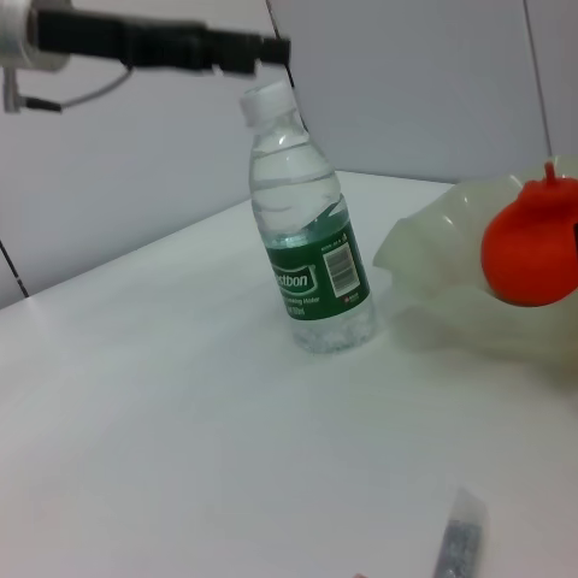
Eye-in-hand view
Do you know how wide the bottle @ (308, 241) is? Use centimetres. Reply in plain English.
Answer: The span of the bottle @ (308, 241) from edge to edge is 6.0 centimetres.
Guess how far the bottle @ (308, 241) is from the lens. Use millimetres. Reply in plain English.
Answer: Along the camera's viewing axis, the bottle @ (308, 241) is 460 millimetres out.
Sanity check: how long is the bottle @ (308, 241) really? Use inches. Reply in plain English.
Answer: In the real world, the longest dimension of the bottle @ (308, 241) is about 7.0 inches.
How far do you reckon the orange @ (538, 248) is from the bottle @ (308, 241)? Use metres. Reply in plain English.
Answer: A straight line from the orange @ (538, 248) to the bottle @ (308, 241) would be 0.141 metres long.
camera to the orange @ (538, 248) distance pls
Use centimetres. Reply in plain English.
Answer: The orange @ (538, 248) is at a depth of 44.8 centimetres.
